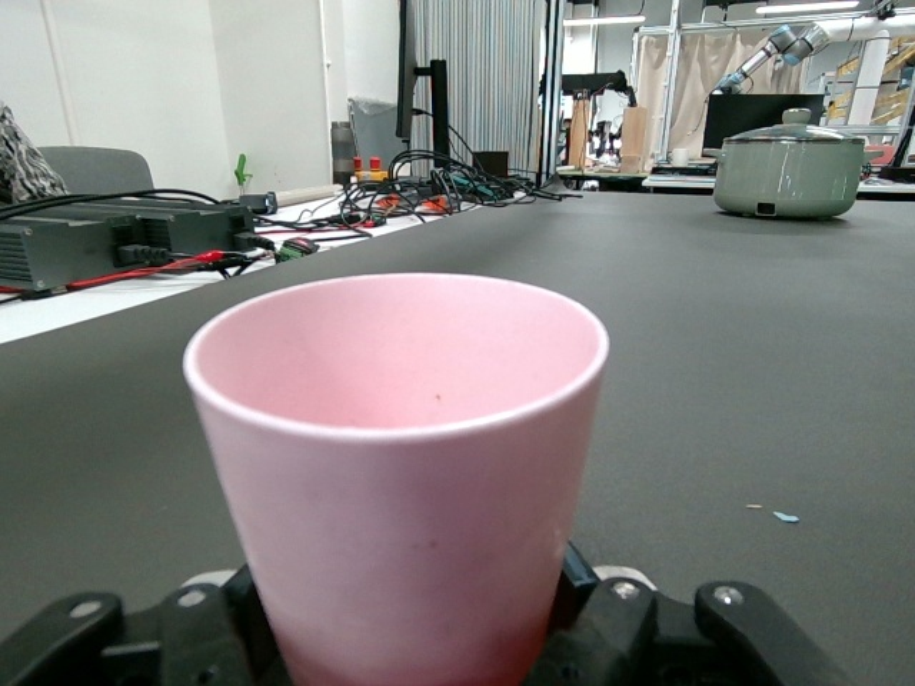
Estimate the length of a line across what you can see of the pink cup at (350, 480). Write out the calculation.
Actual size ≈ 6.0 cm
Edges: (220, 480), (579, 480)
Size in the image = 579 - 220 = 359 px
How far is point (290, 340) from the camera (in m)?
0.12
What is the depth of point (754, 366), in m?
0.31
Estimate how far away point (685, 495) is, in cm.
19.5
